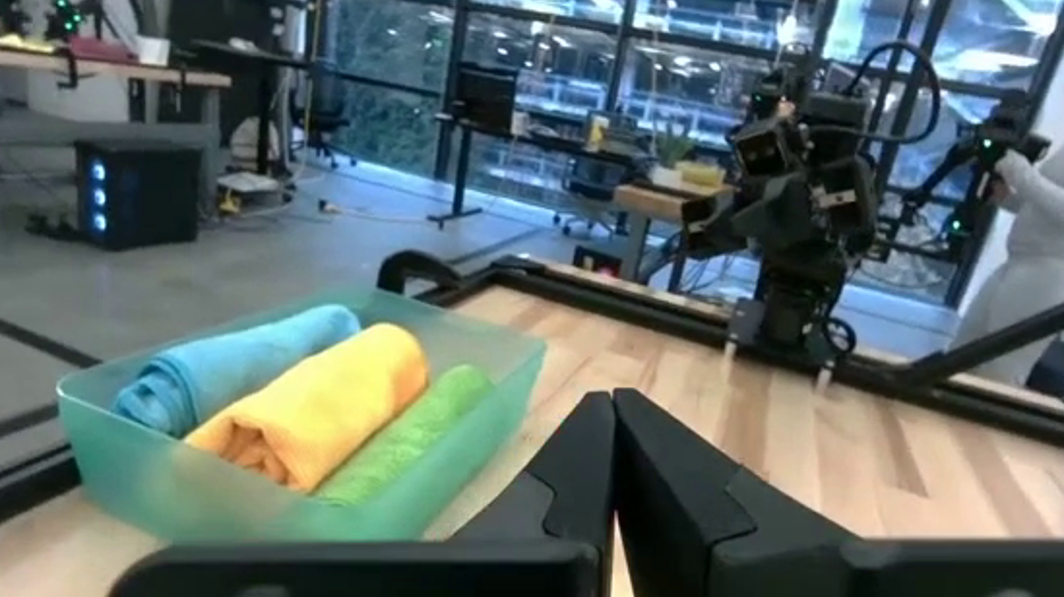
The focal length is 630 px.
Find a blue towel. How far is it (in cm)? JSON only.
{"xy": [210, 371], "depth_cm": 35.2}
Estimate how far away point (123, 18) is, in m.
3.173
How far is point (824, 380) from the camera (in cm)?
69.8
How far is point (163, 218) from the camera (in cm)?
332.4
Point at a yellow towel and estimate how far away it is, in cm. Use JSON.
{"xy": [293, 429], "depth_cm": 29.5}
